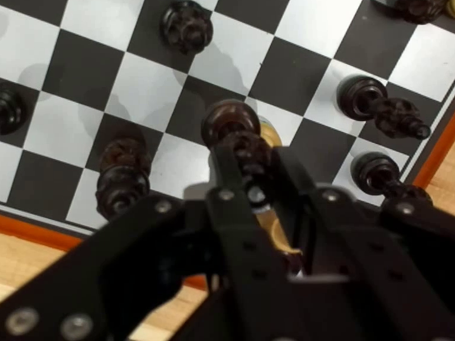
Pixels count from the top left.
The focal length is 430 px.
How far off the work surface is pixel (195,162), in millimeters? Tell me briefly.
Its height is 18 mm.
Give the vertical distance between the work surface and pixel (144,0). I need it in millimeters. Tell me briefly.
It's 18 mm up.
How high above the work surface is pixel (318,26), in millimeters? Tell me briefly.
It's 18 mm up.
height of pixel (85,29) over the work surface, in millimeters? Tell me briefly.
Its height is 18 mm.
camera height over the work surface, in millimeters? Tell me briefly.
The camera is at 274 mm.
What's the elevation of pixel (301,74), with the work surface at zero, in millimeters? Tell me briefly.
Its height is 18 mm.
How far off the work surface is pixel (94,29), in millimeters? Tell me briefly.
Its height is 18 mm.
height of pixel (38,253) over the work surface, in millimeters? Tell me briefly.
It's 0 mm up.
